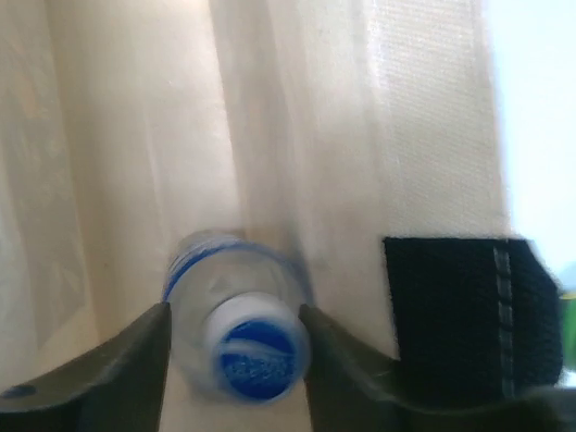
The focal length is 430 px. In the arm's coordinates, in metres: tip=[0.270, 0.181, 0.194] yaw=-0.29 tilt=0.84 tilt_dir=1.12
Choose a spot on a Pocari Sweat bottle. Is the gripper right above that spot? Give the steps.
Pocari Sweat bottle: pixel (214, 336)
Where the gripper would land: (234, 312)
Offset right in the image ≈ -0.010 m
Offset up in the image ≈ -0.001 m
Image right, in the arm's axes = (cos(yaw), sin(yaw)) = (cos(-0.29), sin(-0.29)) = (0.958, -0.286)
Image up, in the arm's axes = (-sin(yaw), cos(yaw)) = (0.286, 0.958)
Move = offset right × image right + offset up × image up = -0.010 × (0.958, -0.286) + (-0.001) × (0.286, 0.958) = (-0.010, 0.002) m
Goal = tip + move = (0.270, 0.181) + (-0.010, 0.002) = (0.260, 0.183) m
Distance to move = √((-0.010)² + 0.002²) = 0.010 m
Lined up (within 0.02 m)? 0.010 < 0.02, so yes
